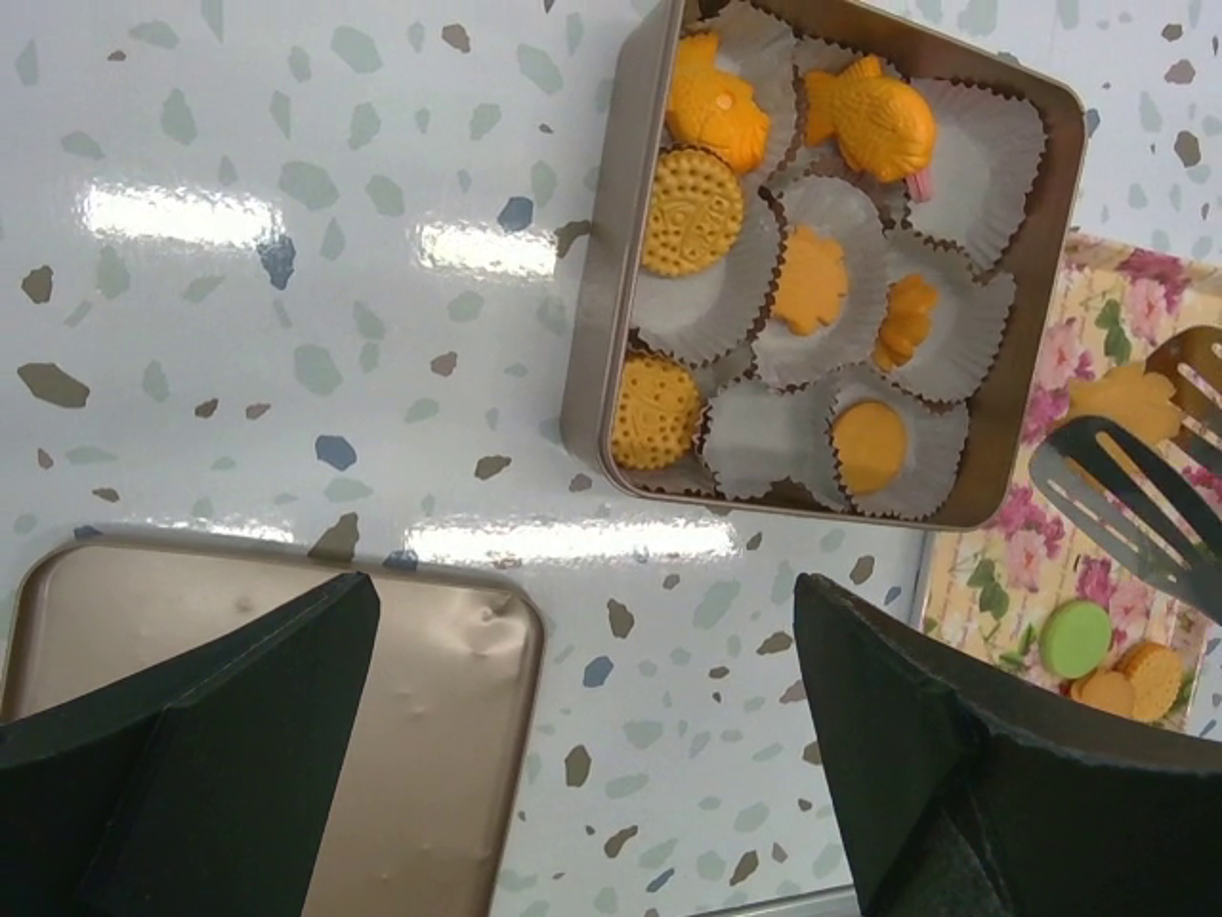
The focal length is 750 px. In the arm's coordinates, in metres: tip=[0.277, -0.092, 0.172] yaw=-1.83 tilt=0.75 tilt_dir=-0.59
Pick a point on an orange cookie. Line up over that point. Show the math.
Orange cookie: at (1152, 667)
Where the gripper would land: (481, 469)
Gap right in the picture ≈ 0.378 m
Gap up in the picture ≈ -0.127 m
Picture right, in the arm's axes = (cos(yaw), sin(yaw)) = (cos(-1.83), sin(-1.83)) = (-0.256, -0.967)
Picture up, in the arm's axes = (-sin(yaw), cos(yaw)) = (0.967, -0.256)
Move = gap right × picture right + gap up × picture up = 0.378 × (-0.256, -0.967) + (-0.127) × (0.967, -0.256) = (-0.220, -0.333) m
Target = tip + move = (0.277, -0.092) + (-0.220, -0.333) = (0.057, -0.425) m
Distance to move = √((-0.220)² + (-0.333)²) = 0.399 m
Lined up before moving (within 0.02 m)? 0.399 ≥ 0.02, so no
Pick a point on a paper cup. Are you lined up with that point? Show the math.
Paper cup: at (990, 134)
Where the gripper would land: (481, 469)
Gap right in the picture ≈ 0.219 m
Gap up in the picture ≈ 0.145 m
Picture right, in the arm's axes = (cos(yaw), sin(yaw)) = (cos(-1.83), sin(-1.83)) = (-0.256, -0.967)
Picture up, in the arm's axes = (-sin(yaw), cos(yaw)) = (0.967, -0.256)
Move = gap right × picture right + gap up × picture up = 0.219 × (-0.256, -0.967) + 0.145 × (0.967, -0.256) = (0.084, -0.249) m
Target = tip + move = (0.277, -0.092) + (0.084, -0.249) = (0.361, -0.341) m
Distance to move = √(0.084² + (-0.249)²) = 0.263 m
Lined up (within 0.02 m)? 0.263 ≥ 0.02, so no
